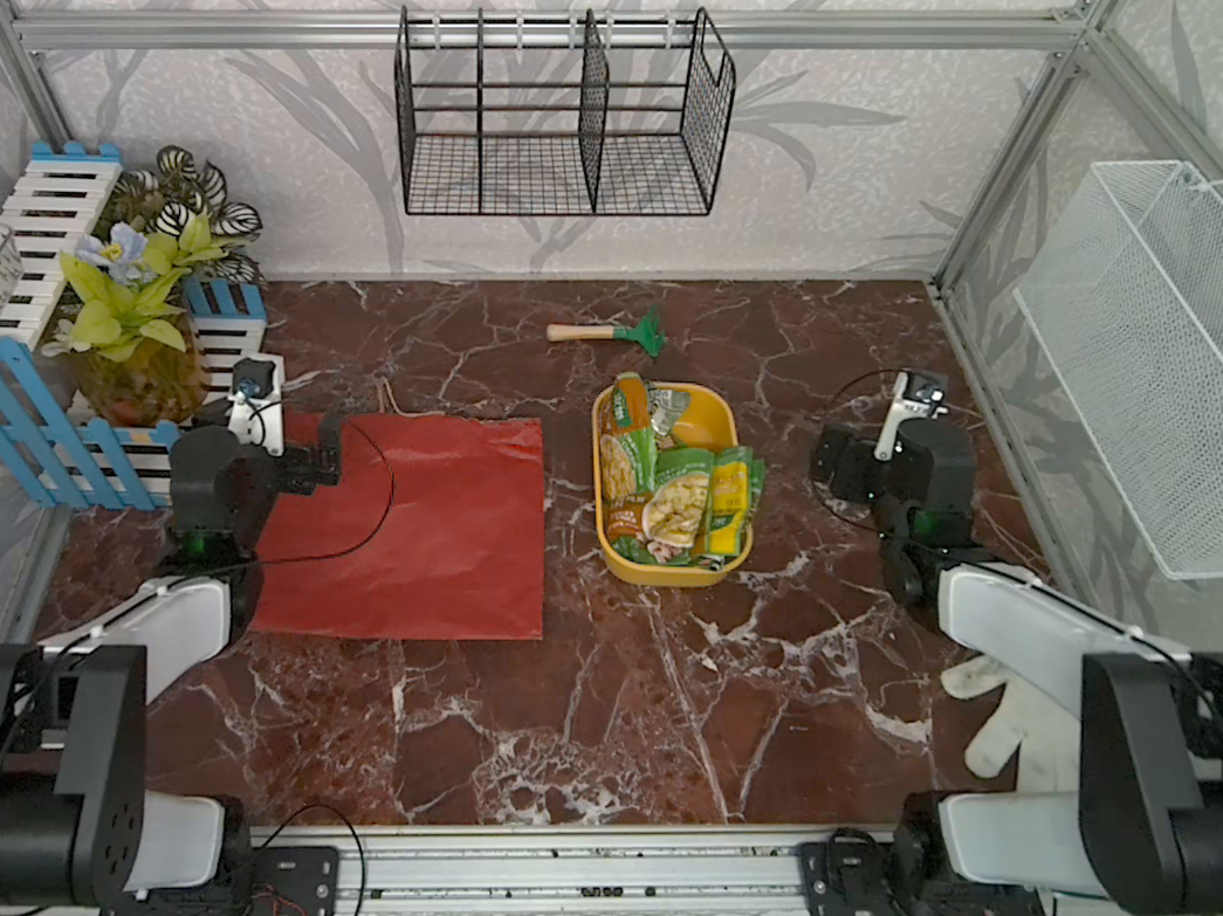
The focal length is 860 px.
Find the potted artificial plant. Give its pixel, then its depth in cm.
(137, 331), 85.0 cm
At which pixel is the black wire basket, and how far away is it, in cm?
(499, 112), 106.3 cm
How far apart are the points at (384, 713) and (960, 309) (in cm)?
97.9
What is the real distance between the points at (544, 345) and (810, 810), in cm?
61.1
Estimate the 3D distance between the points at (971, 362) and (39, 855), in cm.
118.9
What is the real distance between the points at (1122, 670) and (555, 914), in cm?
51.3
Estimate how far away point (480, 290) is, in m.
1.233
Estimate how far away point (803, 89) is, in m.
1.054
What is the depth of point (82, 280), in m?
0.841
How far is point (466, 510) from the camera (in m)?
0.962
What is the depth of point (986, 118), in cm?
108.4
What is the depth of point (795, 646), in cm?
89.6
